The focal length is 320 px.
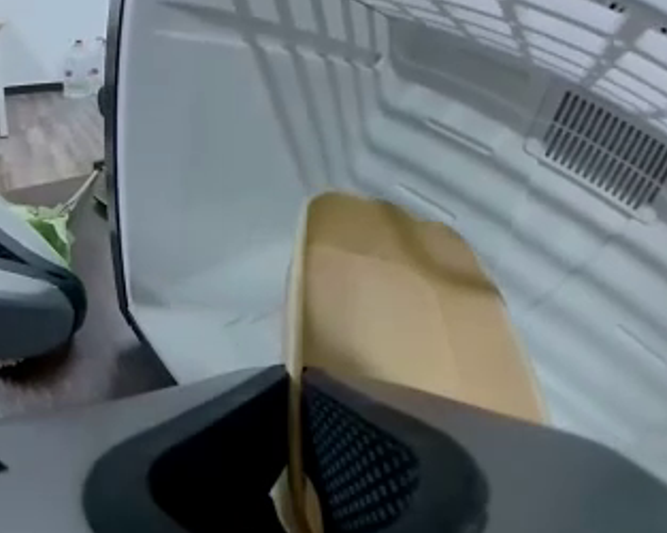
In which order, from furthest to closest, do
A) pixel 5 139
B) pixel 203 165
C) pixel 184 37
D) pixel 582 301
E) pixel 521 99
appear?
pixel 5 139 > pixel 582 301 > pixel 521 99 > pixel 203 165 > pixel 184 37

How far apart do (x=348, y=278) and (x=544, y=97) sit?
0.184m

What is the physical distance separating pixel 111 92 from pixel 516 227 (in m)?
0.272

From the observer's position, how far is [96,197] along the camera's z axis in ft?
1.024

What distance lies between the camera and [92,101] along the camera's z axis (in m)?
2.027

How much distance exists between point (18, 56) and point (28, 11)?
398mm

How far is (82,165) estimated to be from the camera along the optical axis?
143.5 centimetres

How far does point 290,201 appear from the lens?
0.797 feet

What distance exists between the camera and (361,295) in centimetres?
16.4

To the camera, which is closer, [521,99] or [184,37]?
[184,37]

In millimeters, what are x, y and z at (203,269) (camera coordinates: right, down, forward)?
(-90, 4, 212)

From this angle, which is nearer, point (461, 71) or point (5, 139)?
point (461, 71)

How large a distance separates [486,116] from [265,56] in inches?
6.51

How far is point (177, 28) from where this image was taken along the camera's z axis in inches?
3.94

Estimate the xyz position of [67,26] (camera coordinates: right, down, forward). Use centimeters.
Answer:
(-222.6, -194.0, 168.3)

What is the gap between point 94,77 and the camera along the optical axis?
2.022 meters

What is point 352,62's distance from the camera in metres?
0.195
